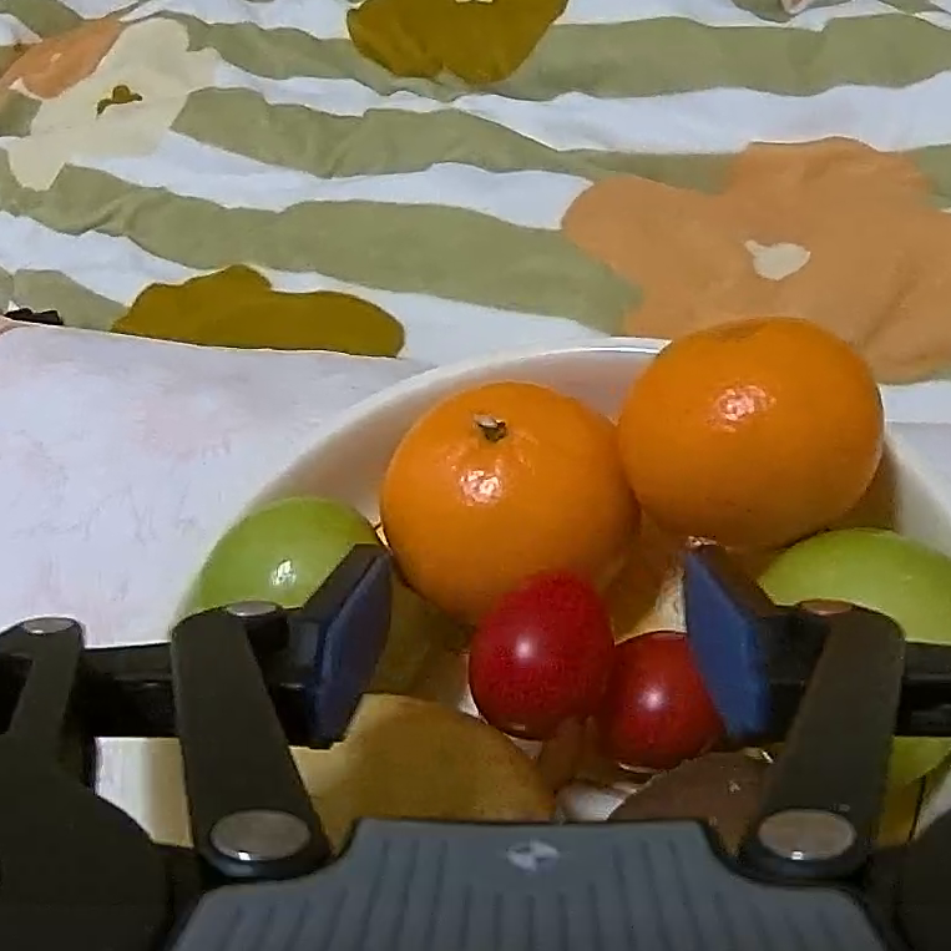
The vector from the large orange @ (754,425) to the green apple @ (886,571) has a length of 4 cm.
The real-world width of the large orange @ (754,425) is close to 6 cm.
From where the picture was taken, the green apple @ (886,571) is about 17 cm away.
